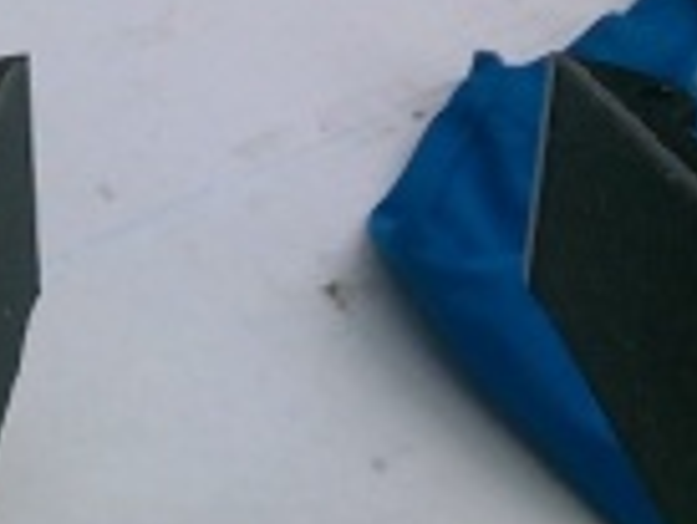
1. I need to know which is nearer the camera, the spot at pixel x=104, y=221 or the spot at pixel x=195, y=496. Format: JSON
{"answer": "spot at pixel x=195, y=496"}
2. Check the photo: how much farther is the spot at pixel x=577, y=12 than the spot at pixel x=633, y=292 (millimeters)? Format: JSON
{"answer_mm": 275}
3. Note to self: check how much farther the spot at pixel x=114, y=277 is from the camera than the spot at pixel x=562, y=277. Report lengths in millimeters. Format: JSON
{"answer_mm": 126}
4. Report the depth value at the spot at pixel x=165, y=129. Report lengths in millimeters. Format: JSON
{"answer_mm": 277}
5. If I drew a straight line from the spot at pixel x=104, y=221 to the spot at pixel x=633, y=292, how long would it be (millimeters)? Format: JSON
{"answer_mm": 173}
